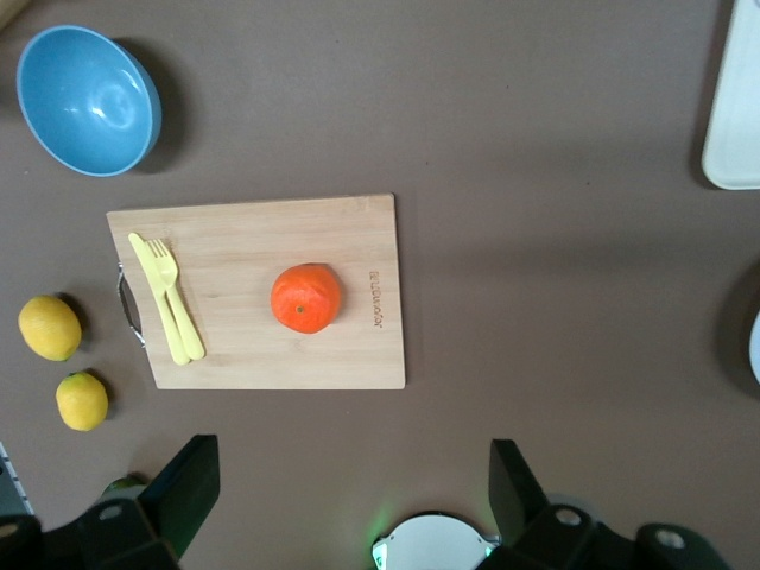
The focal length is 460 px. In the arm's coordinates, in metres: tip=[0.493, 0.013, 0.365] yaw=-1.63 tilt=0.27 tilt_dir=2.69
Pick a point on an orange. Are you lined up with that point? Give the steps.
Orange: at (306, 296)
Where the gripper would land: (407, 236)
Error right in the image ≈ -0.100 m
Error up in the image ≈ -0.047 m
Image right, in the arm's axes = (cos(yaw), sin(yaw)) = (cos(-1.63), sin(-1.63)) = (-0.059, -0.998)
Image up, in the arm's axes = (-sin(yaw), cos(yaw)) = (0.998, -0.059)
Move = error right · image right + error up · image up = -0.100 · (-0.059, -0.998) + (-0.047) · (0.998, -0.059) = (-0.041, 0.103) m
Target = tip + move = (0.493, 0.013) + (-0.041, 0.103) = (0.452, 0.116) m
Length of the move = √((-0.041)² + 0.103²) = 0.111 m
Lined up (within 0.02 m)? 0.111 ≥ 0.02, so no
